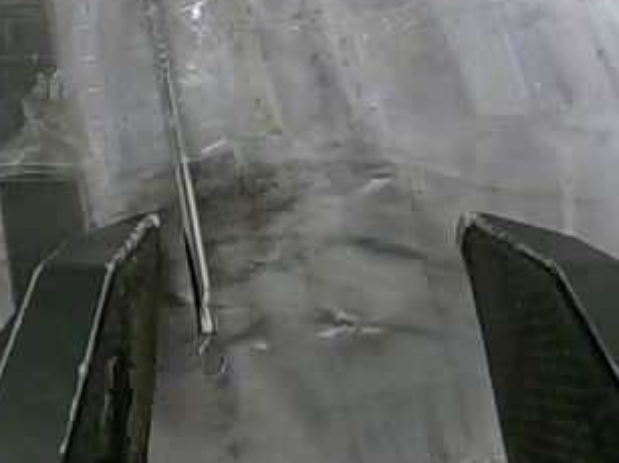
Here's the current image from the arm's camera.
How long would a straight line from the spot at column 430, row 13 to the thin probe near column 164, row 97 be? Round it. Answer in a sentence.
A straight line from the spot at column 430, row 13 to the thin probe near column 164, row 97 would be 2 inches long.
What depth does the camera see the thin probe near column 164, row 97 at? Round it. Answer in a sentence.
The distance from the camera to the thin probe near column 164, row 97 is 5 inches.
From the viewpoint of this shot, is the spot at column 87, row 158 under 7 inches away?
Yes
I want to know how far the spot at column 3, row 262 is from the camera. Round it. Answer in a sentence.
The camera is separated from the spot at column 3, row 262 by 4 inches.
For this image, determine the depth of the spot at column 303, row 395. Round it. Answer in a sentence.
In this image, the depth of the spot at column 303, row 395 is roughly 4 inches.
